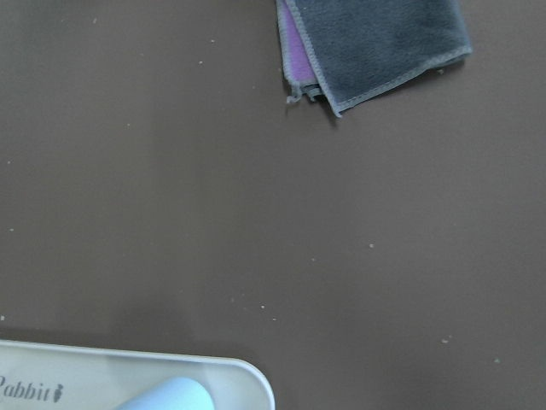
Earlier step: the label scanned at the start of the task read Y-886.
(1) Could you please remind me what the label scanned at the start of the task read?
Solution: The label read Y-886.
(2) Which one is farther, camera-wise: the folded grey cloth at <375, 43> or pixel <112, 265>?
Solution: Pixel <112, 265> lies farther out.
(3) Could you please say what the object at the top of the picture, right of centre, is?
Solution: A folded grey cloth
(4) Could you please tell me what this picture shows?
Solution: It shows a dark brownish surface with a folded grey and purple cloth at the top and part of a pale tray holding a light blue object at the bottom left.
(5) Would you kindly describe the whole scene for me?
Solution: A plain dark brown surface, dotted with small pale specks, fills most of the view. A folded dark grey cloth with a purple layer showing lies near the top edge. In the bottom left corner is part of a whitish tray with rounded corners, printed lettering and a light blue rounded object in it.
